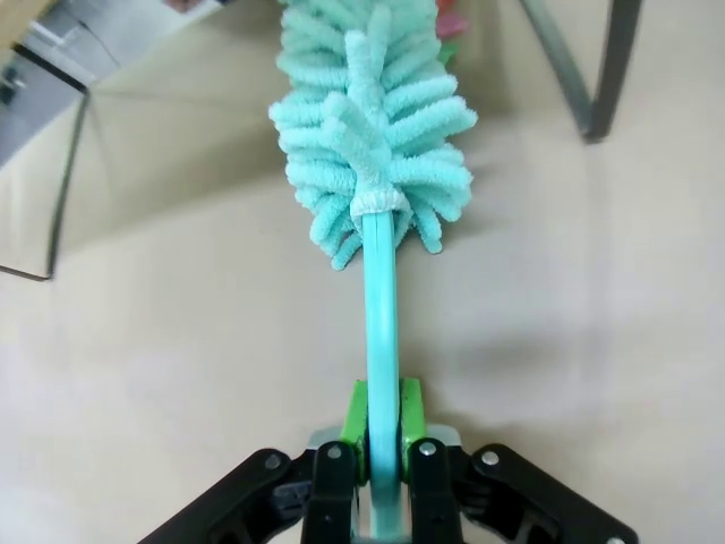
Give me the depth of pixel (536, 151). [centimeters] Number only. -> 16.6
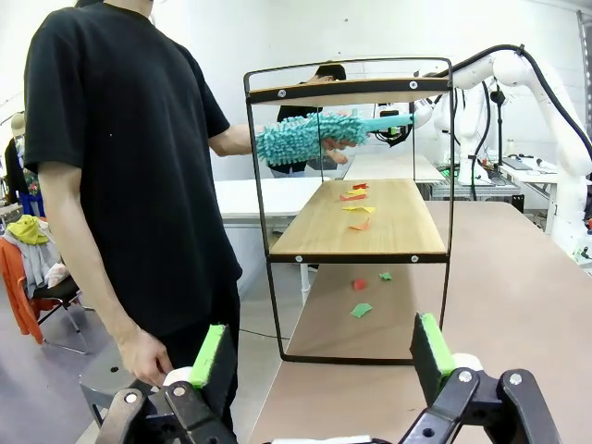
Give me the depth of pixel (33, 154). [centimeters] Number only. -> 33.3
